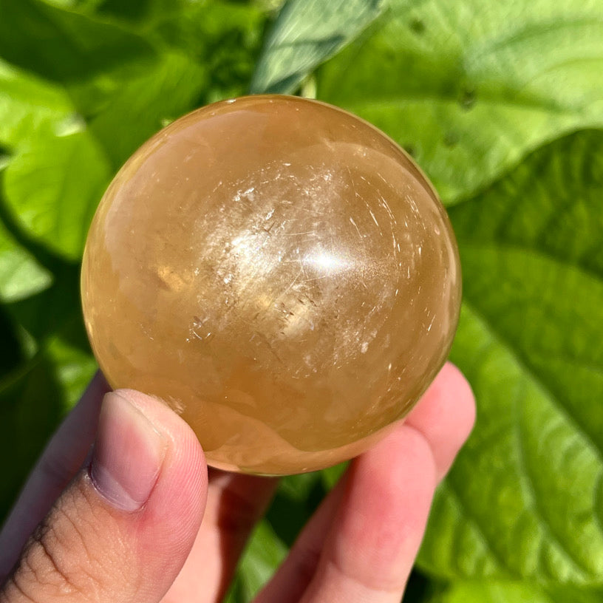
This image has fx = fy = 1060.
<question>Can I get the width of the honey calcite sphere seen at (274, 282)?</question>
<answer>5.7 cm</answer>
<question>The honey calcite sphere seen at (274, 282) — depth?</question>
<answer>15.6 cm</answer>
